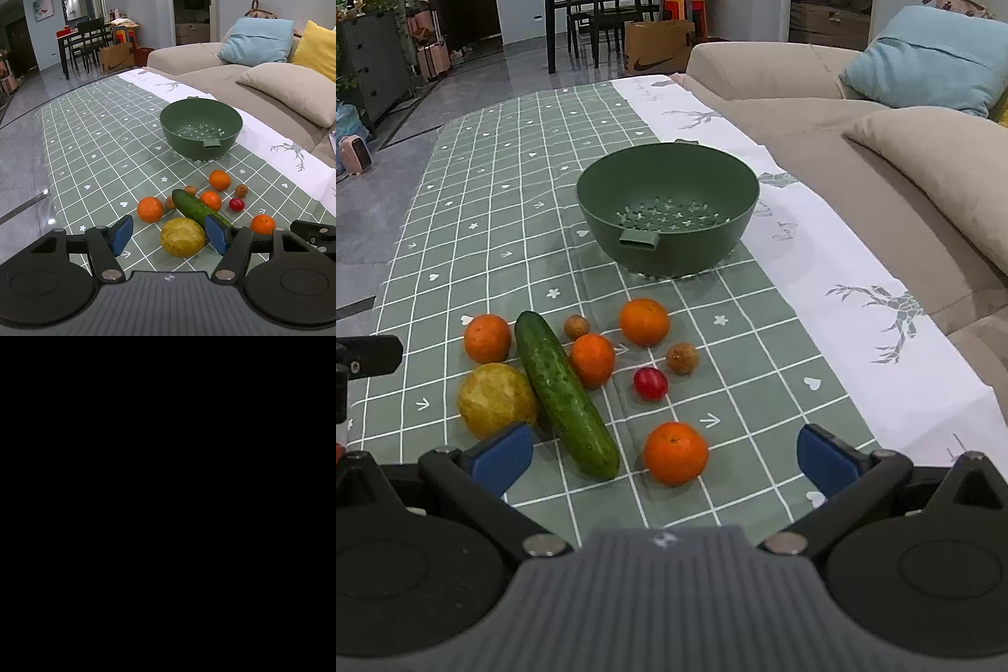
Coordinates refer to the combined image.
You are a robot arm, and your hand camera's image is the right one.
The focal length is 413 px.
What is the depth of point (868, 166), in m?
0.59
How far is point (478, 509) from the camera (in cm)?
6.4
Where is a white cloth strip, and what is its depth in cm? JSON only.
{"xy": [836, 266], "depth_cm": 43.7}
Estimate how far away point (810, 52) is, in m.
0.92
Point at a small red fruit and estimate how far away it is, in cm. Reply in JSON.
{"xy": [650, 383], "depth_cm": 32.3}
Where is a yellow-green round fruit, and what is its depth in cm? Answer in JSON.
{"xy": [497, 400], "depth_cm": 27.5}
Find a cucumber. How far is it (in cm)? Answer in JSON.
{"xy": [565, 392], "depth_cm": 29.0}
